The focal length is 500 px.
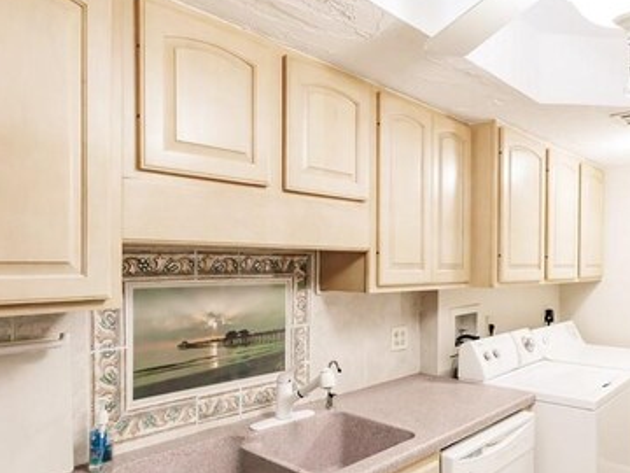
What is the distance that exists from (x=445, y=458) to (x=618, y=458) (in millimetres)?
1044

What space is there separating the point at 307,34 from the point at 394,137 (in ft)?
1.84

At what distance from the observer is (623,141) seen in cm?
246

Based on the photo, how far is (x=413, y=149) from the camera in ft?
6.57

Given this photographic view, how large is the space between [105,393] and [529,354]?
2.02 metres

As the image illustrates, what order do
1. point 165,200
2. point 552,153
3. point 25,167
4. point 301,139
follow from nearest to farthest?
point 25,167 → point 165,200 → point 301,139 → point 552,153

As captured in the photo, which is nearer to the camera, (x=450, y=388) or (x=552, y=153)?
(x=450, y=388)

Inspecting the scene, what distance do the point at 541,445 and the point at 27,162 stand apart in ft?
6.66

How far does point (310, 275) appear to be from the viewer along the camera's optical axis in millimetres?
2053

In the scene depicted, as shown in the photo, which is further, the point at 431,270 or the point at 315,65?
the point at 431,270

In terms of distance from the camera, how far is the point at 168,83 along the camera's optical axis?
1.35 m

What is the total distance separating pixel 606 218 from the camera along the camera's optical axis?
317 cm

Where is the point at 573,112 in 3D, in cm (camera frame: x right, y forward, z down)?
(115, 209, -55)

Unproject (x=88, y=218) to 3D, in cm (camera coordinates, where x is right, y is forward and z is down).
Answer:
(-48, 120, -4)

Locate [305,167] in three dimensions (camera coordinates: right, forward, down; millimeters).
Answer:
(-18, 1615, -215)

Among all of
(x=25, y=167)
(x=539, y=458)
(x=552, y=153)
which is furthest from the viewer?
(x=552, y=153)

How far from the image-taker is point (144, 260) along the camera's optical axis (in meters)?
1.65

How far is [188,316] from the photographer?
173 centimetres

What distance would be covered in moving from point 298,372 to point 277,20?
4.13 feet

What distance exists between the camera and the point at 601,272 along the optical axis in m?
3.13

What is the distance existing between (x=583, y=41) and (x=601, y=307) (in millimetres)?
1953

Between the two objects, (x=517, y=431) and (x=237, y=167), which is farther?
(x=517, y=431)

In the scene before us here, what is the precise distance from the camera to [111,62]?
1257 mm
